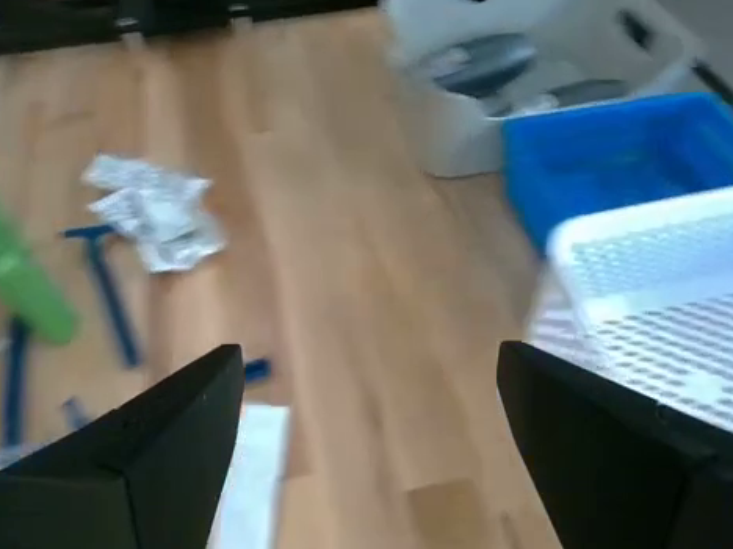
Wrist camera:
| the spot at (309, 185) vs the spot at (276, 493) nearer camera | spot at (276, 493) |
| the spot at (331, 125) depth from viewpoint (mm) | 427 |
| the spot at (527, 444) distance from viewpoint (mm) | 96 |
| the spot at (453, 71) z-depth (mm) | 418 |
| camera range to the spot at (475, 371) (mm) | 306 |
